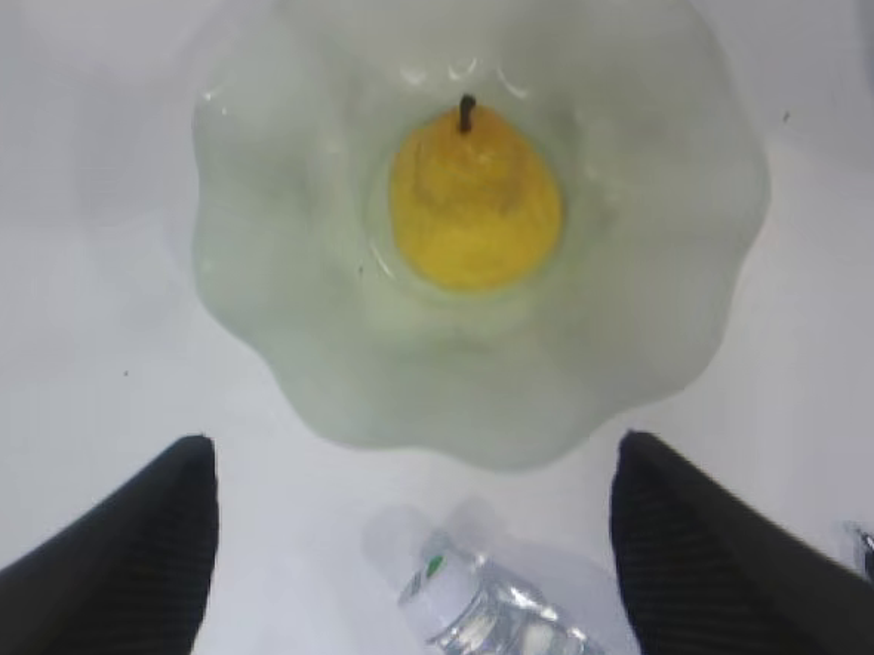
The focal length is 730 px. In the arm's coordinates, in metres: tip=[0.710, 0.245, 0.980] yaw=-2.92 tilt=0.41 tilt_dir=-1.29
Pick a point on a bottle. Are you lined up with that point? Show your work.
Bottle: at (483, 623)
Going straight down, the gripper lands at: (416, 386)
Error right in the image ≈ 0.030 m
Error up in the image ≈ -0.101 m
Image right, in the arm's axes = (cos(yaw), sin(yaw)) = (cos(-2.92), sin(-2.92)) = (-0.976, -0.220)
Image up, in the arm's axes = (-sin(yaw), cos(yaw)) = (0.220, -0.976)
Move = error right × image right + error up × image up = 0.030 × (-0.976, -0.220) + (-0.101) × (0.220, -0.976) = (-0.051, 0.092) m
Target = tip + move = (0.710, 0.245) + (-0.051, 0.092) = (0.659, 0.337) m
Distance to move = √((-0.051)² + 0.092²) = 0.105 m
Lined up (within 0.02 m)? 0.105 ≥ 0.02, so no
